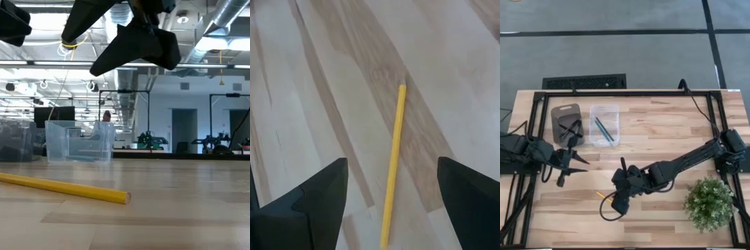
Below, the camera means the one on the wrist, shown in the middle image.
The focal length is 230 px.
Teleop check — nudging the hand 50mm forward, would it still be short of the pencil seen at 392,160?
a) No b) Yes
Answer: b
